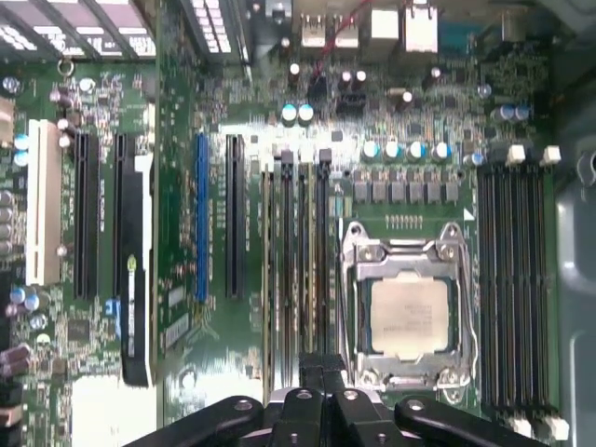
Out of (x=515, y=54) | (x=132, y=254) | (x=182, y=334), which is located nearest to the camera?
(x=132, y=254)

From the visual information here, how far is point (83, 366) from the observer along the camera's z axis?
0.20 m

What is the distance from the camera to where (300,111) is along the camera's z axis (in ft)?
0.66

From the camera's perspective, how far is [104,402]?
193 millimetres

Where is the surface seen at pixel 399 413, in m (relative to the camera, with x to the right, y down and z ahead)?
(0.030, 0.054, 0.107)

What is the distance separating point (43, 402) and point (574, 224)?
0.31m

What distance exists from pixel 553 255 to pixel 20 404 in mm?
313

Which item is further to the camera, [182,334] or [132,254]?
[182,334]

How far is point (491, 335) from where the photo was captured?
209 mm

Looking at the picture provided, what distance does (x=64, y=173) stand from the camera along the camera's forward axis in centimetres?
20.4

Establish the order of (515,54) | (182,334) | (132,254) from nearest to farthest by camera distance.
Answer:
1. (132,254)
2. (182,334)
3. (515,54)

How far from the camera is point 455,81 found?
0.710 ft

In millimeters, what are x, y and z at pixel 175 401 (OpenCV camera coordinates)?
(-67, 96, 203)

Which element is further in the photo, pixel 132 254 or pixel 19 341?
pixel 19 341

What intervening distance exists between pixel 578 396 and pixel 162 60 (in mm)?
269

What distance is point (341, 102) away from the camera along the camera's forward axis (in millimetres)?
205

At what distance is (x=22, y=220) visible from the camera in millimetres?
202

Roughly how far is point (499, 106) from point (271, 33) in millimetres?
140

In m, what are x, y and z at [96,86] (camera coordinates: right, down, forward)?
(-0.114, -0.081, 0.208)

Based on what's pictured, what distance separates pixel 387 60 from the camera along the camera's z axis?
209 millimetres

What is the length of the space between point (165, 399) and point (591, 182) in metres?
0.26
